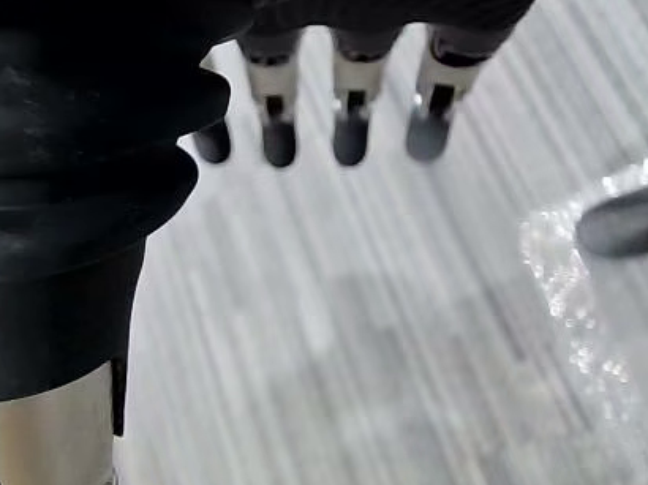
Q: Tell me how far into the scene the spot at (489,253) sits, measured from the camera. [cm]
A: That's 55.4 cm.
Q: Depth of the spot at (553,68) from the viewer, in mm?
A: 562 mm.
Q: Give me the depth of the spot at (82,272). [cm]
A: 6.1 cm or so.
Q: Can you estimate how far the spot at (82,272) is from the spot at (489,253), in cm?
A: They're about 53.9 cm apart.
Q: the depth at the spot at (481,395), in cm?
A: Maybe 56.7 cm.
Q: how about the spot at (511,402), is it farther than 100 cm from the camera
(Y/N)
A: N
